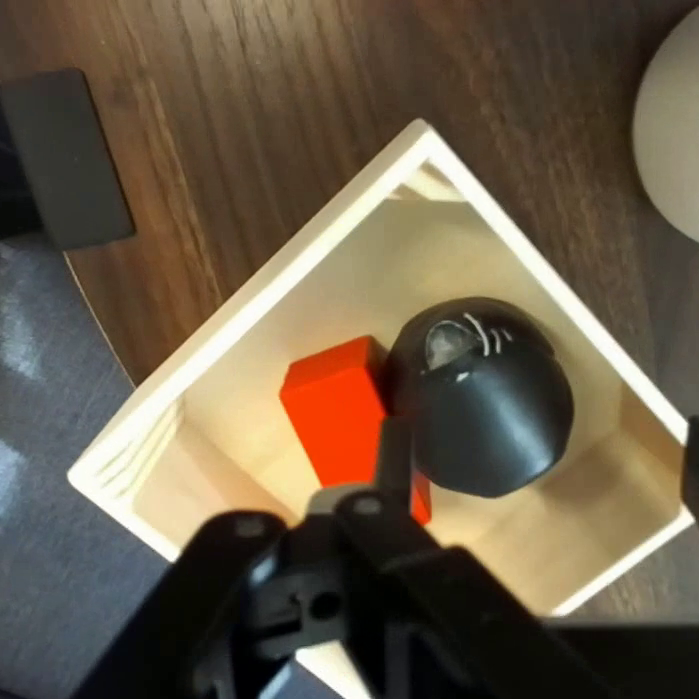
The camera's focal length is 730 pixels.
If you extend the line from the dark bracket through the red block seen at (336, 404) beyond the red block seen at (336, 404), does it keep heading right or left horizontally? right
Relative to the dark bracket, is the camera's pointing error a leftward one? no
